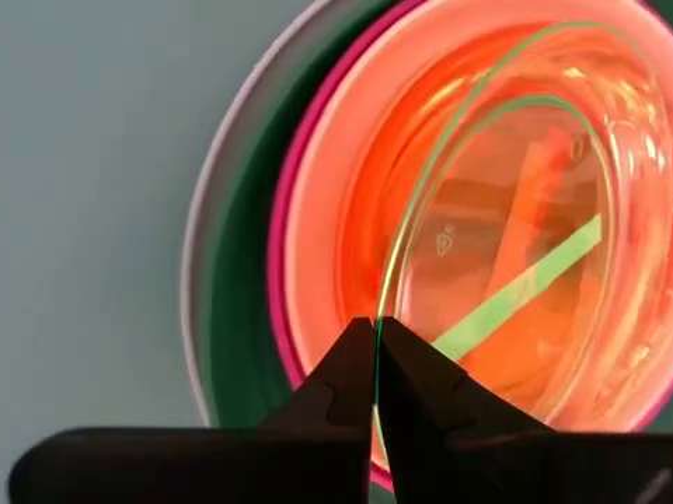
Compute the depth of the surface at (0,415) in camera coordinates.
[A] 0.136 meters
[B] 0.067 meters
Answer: A
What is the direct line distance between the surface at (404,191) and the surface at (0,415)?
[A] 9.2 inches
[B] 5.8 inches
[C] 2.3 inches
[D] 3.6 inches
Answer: B
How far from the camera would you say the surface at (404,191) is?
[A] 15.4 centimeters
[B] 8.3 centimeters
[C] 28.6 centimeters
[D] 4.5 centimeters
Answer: A
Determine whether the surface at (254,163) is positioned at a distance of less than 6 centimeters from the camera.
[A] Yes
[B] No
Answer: B
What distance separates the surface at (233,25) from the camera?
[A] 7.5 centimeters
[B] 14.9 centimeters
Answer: B
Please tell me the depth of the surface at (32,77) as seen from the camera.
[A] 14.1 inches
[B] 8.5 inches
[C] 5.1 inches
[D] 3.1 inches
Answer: C
